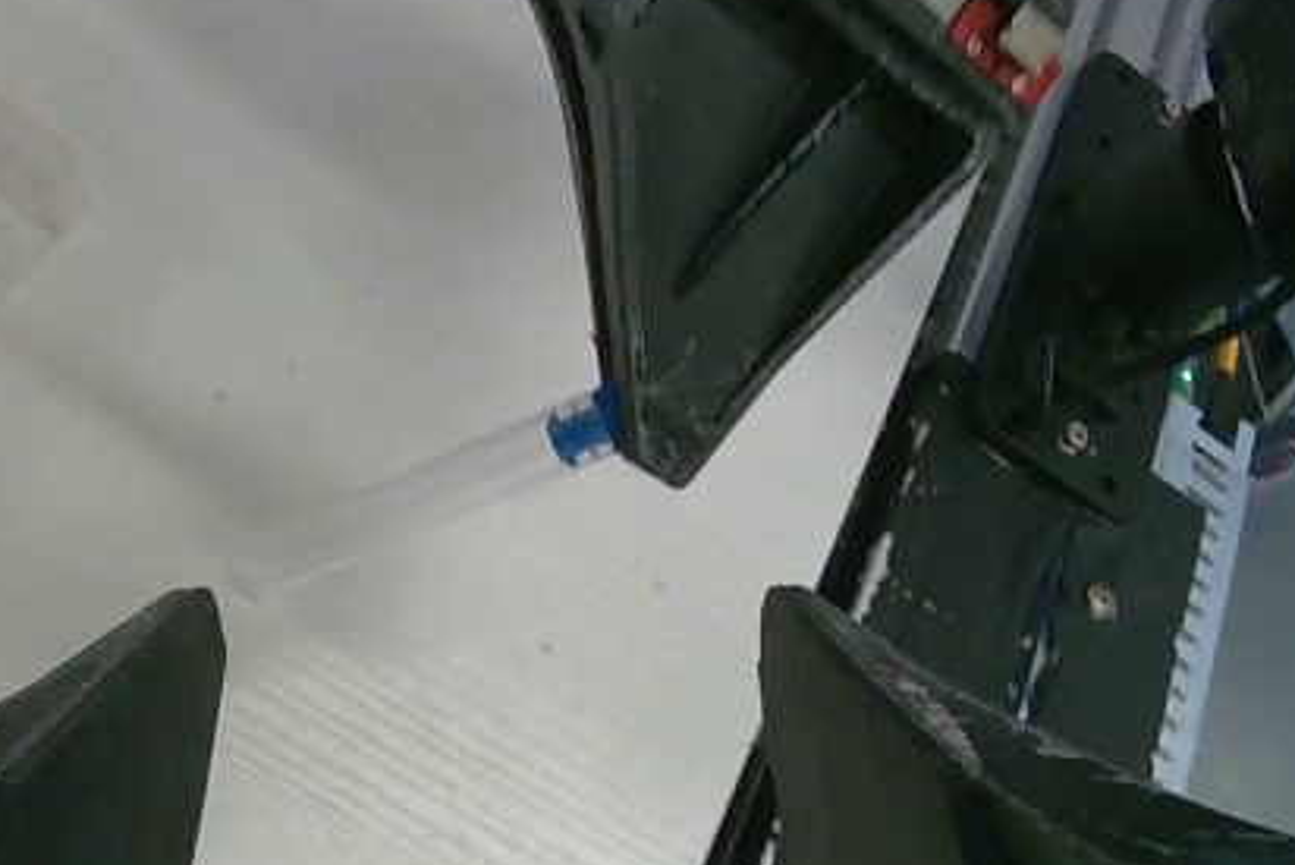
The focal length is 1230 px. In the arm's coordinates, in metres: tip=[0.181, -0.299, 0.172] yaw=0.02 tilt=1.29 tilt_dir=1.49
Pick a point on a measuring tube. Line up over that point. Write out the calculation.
Measuring tube: at (570, 438)
Where the gripper would land: (262, 785)
Offset right in the picture ≈ 0.034 m
Offset up in the picture ≈ 0.049 m
Picture right, in the arm's axes = (cos(yaw), sin(yaw)) = (cos(0.02), sin(0.02)) = (1.000, 0.020)
Picture up, in the arm's axes = (-sin(yaw), cos(yaw)) = (-0.020, 1.000)
Move = offset right · picture right + offset up · picture up = 0.034 · (1.000, 0.020) + 0.049 · (-0.020, 1.000) = (0.033, 0.050) m
Goal = tip + move = (0.181, -0.299) + (0.033, 0.050) = (0.214, -0.249) m
Distance to move = √(0.033² + 0.050²) = 0.060 m
Lined up already (within 0.02 m)? 0.060 ≥ 0.02, so no
